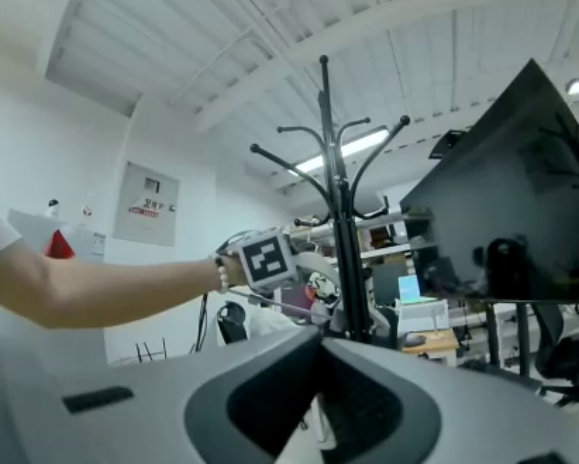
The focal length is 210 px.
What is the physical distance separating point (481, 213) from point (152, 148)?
87.01 inches

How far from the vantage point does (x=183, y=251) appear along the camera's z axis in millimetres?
1699

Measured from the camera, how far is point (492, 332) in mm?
727

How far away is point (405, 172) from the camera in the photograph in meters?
2.700

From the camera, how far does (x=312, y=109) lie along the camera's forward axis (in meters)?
2.048

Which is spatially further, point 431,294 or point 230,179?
point 230,179

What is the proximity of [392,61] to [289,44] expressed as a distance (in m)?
0.917

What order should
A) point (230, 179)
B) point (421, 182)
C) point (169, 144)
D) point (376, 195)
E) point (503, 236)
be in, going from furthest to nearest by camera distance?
point (376, 195) → point (230, 179) → point (169, 144) → point (421, 182) → point (503, 236)

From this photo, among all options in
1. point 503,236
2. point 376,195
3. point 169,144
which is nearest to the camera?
point 503,236

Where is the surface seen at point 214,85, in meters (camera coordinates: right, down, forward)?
(-0.705, -1.305, 1.667)

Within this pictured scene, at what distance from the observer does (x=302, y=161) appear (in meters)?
2.286

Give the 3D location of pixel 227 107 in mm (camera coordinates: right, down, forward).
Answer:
(-569, -1082, 1707)

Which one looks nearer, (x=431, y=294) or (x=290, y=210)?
(x=431, y=294)

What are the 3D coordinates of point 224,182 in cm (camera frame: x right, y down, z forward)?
(-76.8, -57.3, 245.4)

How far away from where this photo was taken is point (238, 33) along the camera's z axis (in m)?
1.220

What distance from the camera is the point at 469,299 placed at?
75.6 centimetres

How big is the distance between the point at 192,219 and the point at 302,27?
177.0 cm

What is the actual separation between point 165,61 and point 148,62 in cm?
14.9

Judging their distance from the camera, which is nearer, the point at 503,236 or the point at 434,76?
the point at 503,236

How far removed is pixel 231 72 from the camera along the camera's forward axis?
1.561 metres

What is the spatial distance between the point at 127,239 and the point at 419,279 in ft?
6.616

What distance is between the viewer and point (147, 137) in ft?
5.097

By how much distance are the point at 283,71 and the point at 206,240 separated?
1551 millimetres
